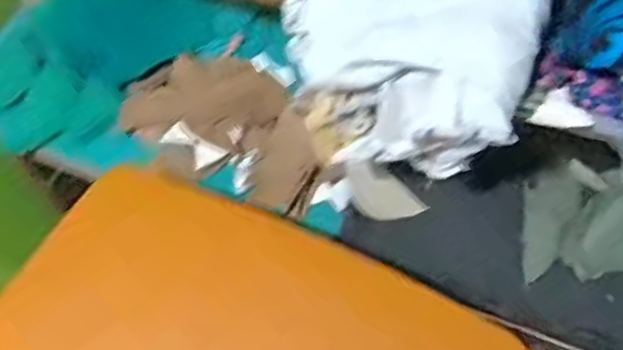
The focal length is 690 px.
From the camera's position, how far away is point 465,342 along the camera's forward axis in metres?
0.61

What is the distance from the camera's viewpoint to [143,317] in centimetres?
80.8

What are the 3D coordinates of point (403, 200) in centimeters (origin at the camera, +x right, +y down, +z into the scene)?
(10.7, 2.9, 79.4)

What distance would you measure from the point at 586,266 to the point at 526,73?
309 millimetres

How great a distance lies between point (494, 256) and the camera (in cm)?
76.8

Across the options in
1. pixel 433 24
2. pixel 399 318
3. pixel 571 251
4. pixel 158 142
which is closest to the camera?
pixel 433 24

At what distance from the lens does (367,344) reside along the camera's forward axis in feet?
2.06

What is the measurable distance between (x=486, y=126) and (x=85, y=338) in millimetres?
520

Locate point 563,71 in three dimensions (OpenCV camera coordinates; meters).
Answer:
(0.196, -0.080, 0.534)

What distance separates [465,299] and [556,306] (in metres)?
0.10

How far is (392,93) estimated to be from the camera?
54.2 cm

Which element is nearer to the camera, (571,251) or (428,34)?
(428,34)

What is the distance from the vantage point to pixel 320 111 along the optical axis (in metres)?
0.61

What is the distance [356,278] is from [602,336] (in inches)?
11.49

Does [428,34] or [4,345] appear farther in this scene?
[4,345]

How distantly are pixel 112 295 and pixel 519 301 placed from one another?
46.1cm

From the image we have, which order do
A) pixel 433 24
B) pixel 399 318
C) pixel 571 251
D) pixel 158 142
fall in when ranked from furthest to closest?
1. pixel 158 142
2. pixel 571 251
3. pixel 399 318
4. pixel 433 24

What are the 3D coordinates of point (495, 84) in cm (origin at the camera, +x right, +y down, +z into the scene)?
(13.4, -6.5, 50.0)

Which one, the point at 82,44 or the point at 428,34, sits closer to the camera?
the point at 428,34

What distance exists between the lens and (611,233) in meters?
0.74

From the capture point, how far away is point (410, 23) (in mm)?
501

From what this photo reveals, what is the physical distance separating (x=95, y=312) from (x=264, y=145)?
0.27m

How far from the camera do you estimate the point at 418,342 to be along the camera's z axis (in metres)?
0.62
